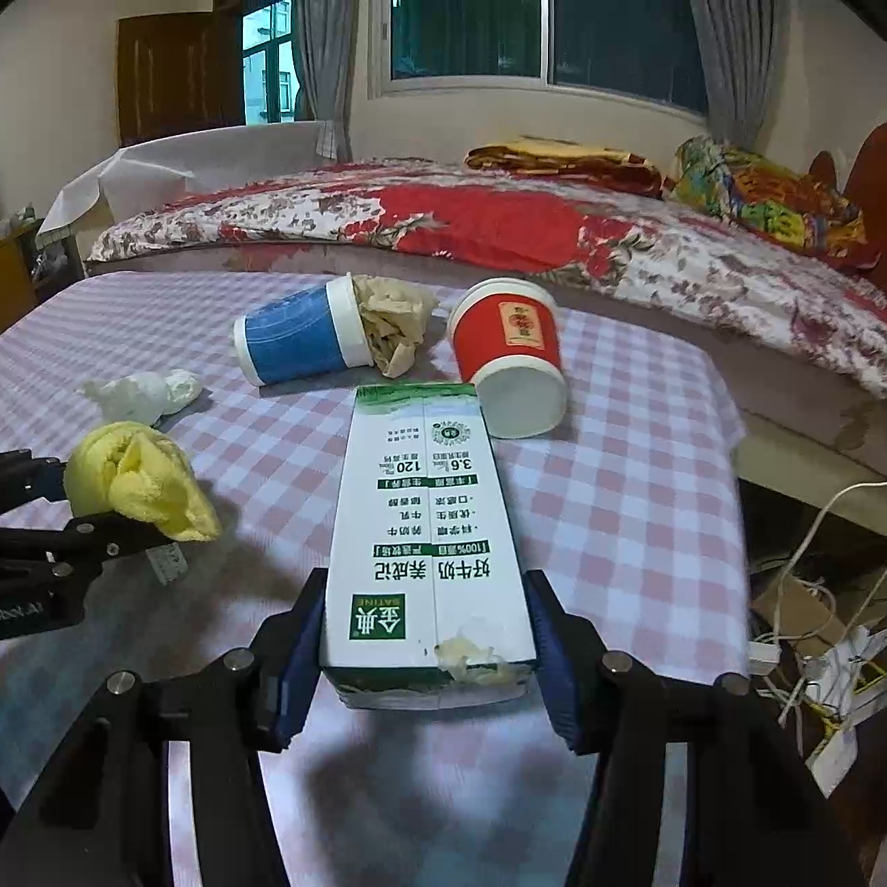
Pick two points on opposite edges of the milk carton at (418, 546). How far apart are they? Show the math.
True span ≈ 5.0 cm
Edge pixels: (332, 548), (512, 544)
Apparent span = sqrt((512 - 332)^2 + (548 - 544)^2) = 180 px
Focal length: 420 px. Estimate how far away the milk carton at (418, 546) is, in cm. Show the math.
Distance = focal length * true span / apparent span = 420 * 5.0 / 180 = 11.7 cm
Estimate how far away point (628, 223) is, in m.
0.357
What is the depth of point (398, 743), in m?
0.119
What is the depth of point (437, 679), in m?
0.092
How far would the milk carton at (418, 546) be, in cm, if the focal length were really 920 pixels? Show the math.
Distance = focal length * true span / apparent span = 920 * 5.0 / 180 = 25.6 cm
